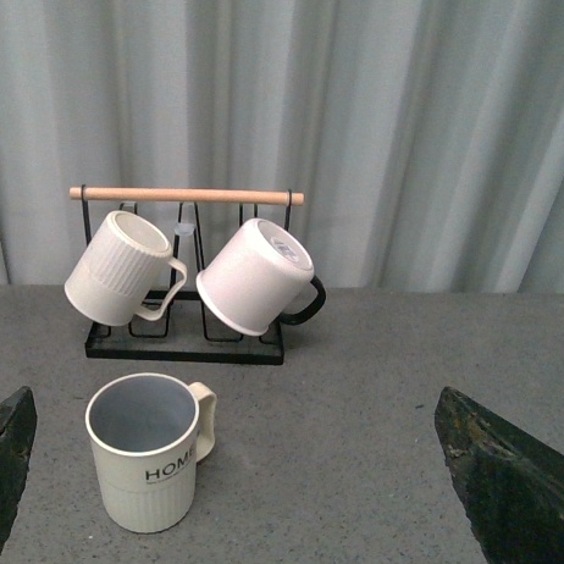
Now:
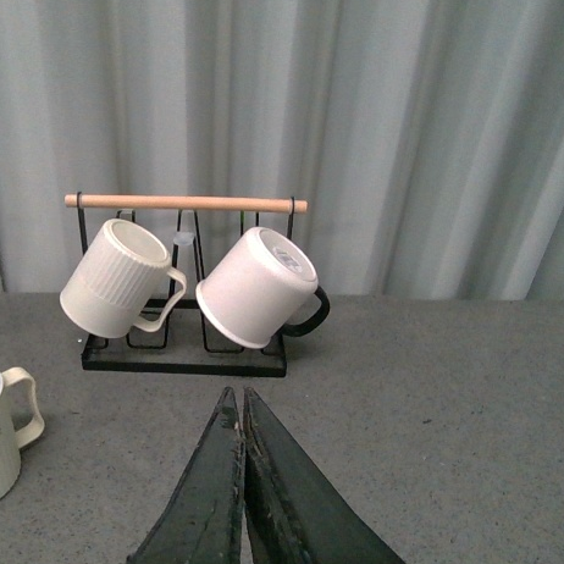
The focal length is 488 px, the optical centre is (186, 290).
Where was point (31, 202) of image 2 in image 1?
[35, 195]
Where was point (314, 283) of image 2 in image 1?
[310, 272]
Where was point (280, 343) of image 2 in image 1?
[278, 332]
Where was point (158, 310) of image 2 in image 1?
[158, 301]
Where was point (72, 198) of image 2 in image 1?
[76, 190]
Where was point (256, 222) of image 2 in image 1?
[255, 214]
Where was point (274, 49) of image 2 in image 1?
[272, 47]
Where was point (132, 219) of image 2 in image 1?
[134, 211]
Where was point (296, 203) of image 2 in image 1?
[293, 195]
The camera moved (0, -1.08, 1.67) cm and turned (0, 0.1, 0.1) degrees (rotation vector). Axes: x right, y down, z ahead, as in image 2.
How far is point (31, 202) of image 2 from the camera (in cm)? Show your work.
Match in image 1: (35, 195)
Lens distortion: small
With the camera's turn undone = (35, 195) rotated by (0, -0.1, -0.1) degrees = (34, 195)
Disparity in y = 195 − 202 = -7 px, too small to triangulate
Depth ≈ 62.8 cm
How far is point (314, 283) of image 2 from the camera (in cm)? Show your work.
Match in image 1: (310, 272)
Lens distortion: small
With the camera's turn undone = (310, 272) rotated by (0, -0.1, -0.1) degrees = (309, 272)
Disparity in y = 272 − 283 = -11 px
Pixels from centre = 272 − 290 = -18 px
Depth = (focal length × move down − pixels from centre × move ahead) / disparity = (488 × (-1.08) − (-18) × 1.67) / (-11) = (-527.04 − (-30.06)) / (-11) = -496.98 / (-11) = 45.2 cm
